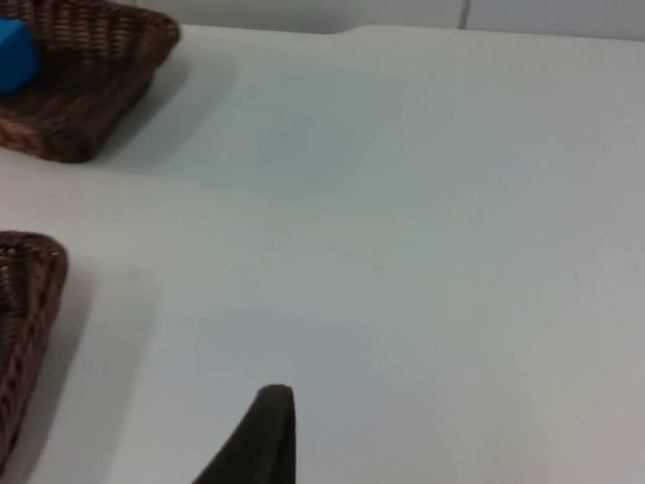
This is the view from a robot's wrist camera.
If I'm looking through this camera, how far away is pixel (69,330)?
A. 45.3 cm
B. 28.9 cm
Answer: A.
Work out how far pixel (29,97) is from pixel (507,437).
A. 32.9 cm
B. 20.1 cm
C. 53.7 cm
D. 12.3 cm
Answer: C.
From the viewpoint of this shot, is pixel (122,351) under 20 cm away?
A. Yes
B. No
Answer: B.
